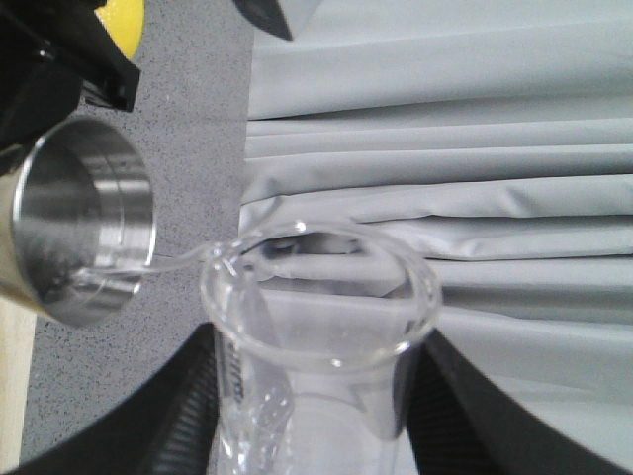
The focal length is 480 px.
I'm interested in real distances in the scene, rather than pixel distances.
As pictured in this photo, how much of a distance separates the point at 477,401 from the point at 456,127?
550 mm

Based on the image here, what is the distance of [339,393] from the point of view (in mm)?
118

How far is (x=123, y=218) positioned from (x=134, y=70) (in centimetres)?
9.1

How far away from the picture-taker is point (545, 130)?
1.854 feet

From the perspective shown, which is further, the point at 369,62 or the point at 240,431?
the point at 369,62

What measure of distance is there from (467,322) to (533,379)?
0.109 m

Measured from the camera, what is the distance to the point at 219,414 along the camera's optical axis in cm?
10.6

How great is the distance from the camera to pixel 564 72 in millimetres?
588

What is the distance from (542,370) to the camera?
56.7 cm

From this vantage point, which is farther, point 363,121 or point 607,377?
point 363,121

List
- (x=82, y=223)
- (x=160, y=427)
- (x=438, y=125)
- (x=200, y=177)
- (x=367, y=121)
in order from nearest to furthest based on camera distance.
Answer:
1. (x=160, y=427)
2. (x=82, y=223)
3. (x=200, y=177)
4. (x=438, y=125)
5. (x=367, y=121)

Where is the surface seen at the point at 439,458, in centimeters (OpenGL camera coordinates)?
(2.2, -4.3, -9.1)

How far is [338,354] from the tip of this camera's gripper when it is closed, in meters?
0.014

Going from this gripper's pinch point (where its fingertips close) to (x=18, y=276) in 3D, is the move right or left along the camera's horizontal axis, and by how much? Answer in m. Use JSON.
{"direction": "left", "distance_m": 0.057}

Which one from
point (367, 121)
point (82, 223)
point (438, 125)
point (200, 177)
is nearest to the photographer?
point (82, 223)

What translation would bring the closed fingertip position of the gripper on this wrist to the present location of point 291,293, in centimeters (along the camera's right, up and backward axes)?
(-0.8, 1.5, -0.3)

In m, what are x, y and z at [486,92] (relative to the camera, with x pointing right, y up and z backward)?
(0.210, 0.170, -0.618)

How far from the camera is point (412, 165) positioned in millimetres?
595

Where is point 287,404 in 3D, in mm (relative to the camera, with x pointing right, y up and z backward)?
(-8, -45, -122)

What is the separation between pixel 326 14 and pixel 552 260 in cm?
44.0

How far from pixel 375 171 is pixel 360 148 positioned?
1.42 inches

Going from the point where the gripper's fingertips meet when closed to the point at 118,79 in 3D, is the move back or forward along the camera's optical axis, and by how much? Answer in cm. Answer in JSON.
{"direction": "forward", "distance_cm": 6.8}

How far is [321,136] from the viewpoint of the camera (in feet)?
2.092

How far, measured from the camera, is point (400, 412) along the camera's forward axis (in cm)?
11.8

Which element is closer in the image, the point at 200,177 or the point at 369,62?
the point at 200,177

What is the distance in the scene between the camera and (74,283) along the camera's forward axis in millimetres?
118

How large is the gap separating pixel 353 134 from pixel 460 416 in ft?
1.853
